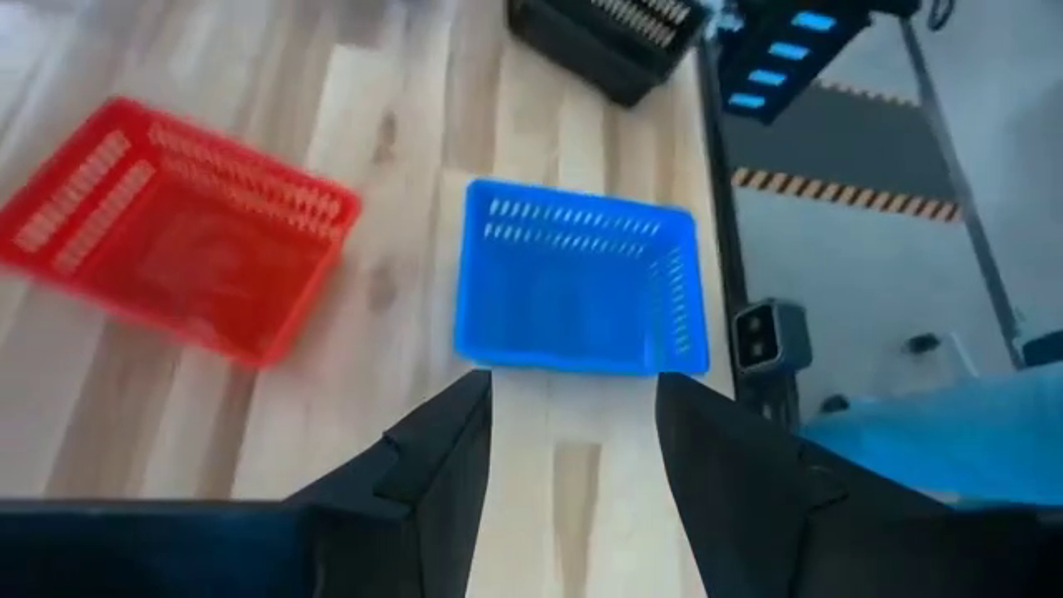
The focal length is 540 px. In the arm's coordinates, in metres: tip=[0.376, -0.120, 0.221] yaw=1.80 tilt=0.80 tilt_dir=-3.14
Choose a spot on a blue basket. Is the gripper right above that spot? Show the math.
Blue basket: at (580, 299)
Spot straight below the gripper: (465, 495)
Offset right in the picture ~ 0.076 m
Offset up in the picture ~ 0.136 m
Picture right, in the arm's axes = (cos(yaw), sin(yaw)) = (cos(1.80), sin(1.80)) = (-0.227, 0.974)
Picture up, in the arm's axes = (-sin(yaw), cos(yaw)) = (-0.974, -0.227)
Move = offset right * picture right + offset up * picture up = 0.076 * (-0.227, 0.974) + 0.136 * (-0.974, -0.227) = (-0.150, 0.043) m
Target = tip + move = (0.376, -0.120) + (-0.150, 0.043) = (0.226, -0.077) m
Length of the move = sqrt((-0.150)**2 + 0.043**2) = 0.156 m
Lined up (within 0.02 m)? 0.156 >= 0.02, so no
